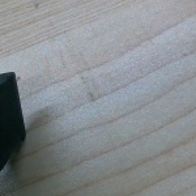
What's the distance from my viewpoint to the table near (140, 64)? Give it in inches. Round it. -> 4 inches
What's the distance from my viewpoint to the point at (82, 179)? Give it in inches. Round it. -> 4 inches
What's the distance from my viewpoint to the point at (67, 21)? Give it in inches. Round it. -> 5 inches
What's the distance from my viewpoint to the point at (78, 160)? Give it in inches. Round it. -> 4 inches
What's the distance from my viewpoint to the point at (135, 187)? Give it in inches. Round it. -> 4 inches
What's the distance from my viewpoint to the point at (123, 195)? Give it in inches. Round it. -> 4 inches
